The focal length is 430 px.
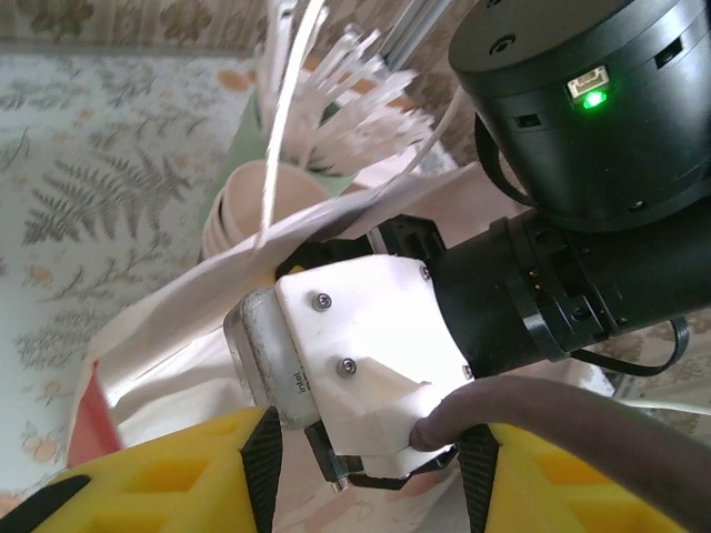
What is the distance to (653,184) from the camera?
0.357ft

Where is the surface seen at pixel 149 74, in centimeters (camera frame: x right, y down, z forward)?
(-24.2, -22.2, 49.4)

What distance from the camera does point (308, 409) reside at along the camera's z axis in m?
0.119

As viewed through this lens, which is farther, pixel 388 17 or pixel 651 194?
pixel 388 17

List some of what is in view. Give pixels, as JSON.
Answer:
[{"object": "sticks", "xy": [357, 103]}]

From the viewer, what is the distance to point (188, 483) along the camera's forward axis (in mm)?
71

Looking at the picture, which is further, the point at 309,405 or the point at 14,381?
the point at 14,381

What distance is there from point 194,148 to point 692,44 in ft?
1.554

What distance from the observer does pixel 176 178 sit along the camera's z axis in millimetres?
449

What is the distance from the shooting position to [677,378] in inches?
27.25

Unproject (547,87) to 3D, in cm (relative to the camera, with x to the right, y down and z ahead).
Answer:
(4.0, -3.9, 9.2)

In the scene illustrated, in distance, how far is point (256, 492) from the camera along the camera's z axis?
76 mm

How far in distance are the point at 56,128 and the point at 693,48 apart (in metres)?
0.484

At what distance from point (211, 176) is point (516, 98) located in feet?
1.412

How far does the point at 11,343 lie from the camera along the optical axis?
0.311m

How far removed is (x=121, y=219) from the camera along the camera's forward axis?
39.8cm

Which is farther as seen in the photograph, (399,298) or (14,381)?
(14,381)

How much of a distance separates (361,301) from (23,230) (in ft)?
1.149
